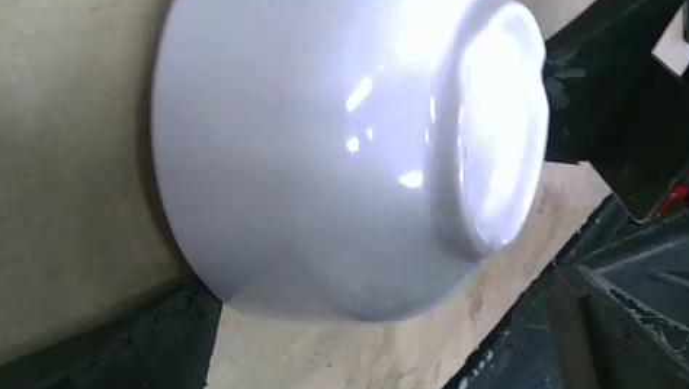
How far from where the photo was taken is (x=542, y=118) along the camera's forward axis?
15.4cm

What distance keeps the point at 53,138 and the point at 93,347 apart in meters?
0.04

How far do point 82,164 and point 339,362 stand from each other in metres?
0.11

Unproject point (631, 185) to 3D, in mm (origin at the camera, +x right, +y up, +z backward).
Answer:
(107, 3, -221)

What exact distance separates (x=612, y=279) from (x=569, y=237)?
23.5 centimetres

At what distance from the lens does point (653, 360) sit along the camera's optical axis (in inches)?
3.77

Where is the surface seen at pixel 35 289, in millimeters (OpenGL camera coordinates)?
(-57, -18, -126)

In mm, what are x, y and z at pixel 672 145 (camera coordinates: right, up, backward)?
(115, 17, -206)

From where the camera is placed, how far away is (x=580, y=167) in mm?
364

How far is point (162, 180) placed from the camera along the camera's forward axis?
0.431 ft

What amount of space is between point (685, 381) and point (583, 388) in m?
0.04

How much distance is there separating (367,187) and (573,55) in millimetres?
123

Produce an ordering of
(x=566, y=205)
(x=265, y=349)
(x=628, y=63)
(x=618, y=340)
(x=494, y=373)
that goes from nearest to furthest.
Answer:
(x=618, y=340)
(x=265, y=349)
(x=628, y=63)
(x=494, y=373)
(x=566, y=205)

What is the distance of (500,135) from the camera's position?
13.7 cm

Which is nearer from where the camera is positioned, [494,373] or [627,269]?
[627,269]

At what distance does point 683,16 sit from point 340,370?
18.39 inches

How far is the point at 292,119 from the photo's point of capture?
0.375ft

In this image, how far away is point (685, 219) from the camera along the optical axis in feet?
0.48

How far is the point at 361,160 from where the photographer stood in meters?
0.12

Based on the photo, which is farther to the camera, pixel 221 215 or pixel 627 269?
pixel 627 269

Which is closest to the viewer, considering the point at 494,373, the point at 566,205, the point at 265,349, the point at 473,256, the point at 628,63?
the point at 473,256

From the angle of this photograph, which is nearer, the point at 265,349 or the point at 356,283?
the point at 356,283

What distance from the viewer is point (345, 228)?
0.396 feet
